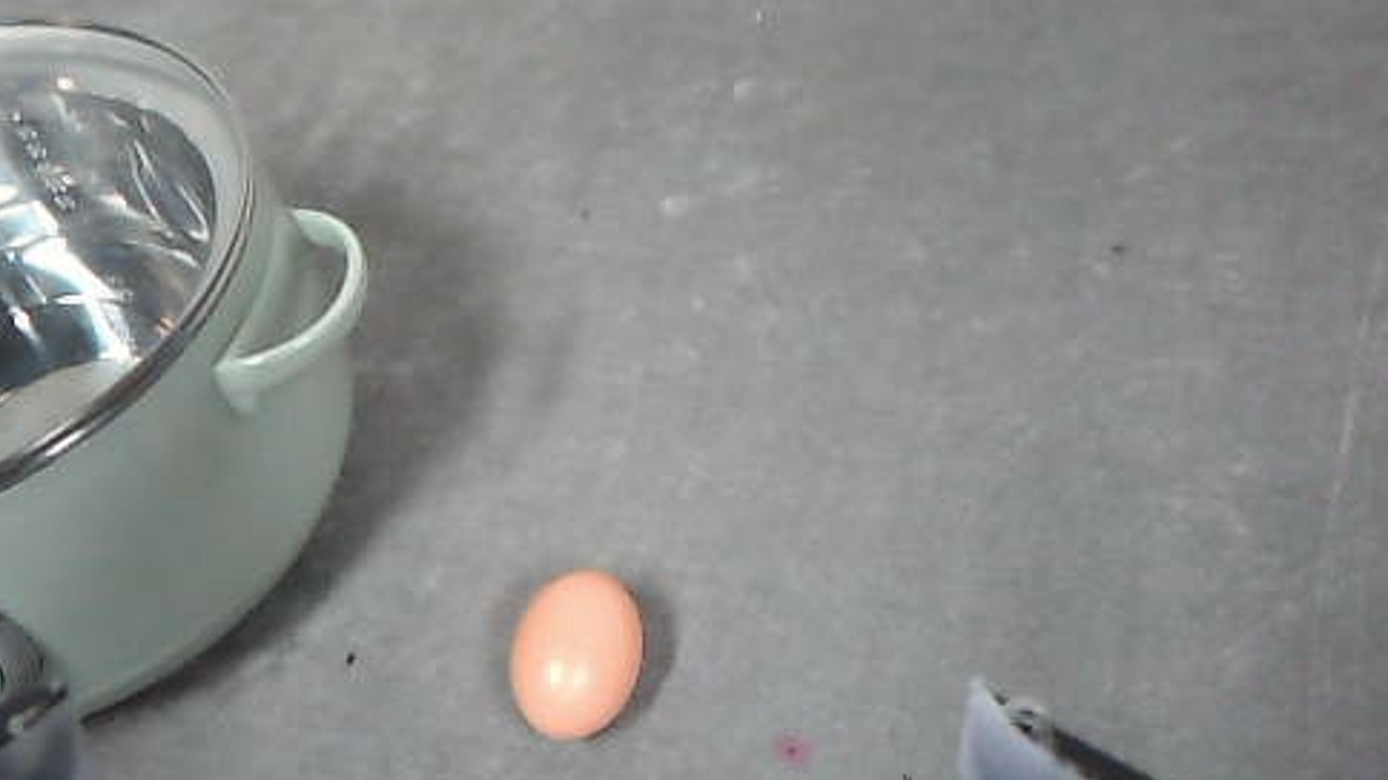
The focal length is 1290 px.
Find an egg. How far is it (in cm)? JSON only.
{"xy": [577, 652], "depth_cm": 41.0}
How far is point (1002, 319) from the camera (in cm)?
50.4
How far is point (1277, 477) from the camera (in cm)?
44.6
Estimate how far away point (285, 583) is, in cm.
48.4
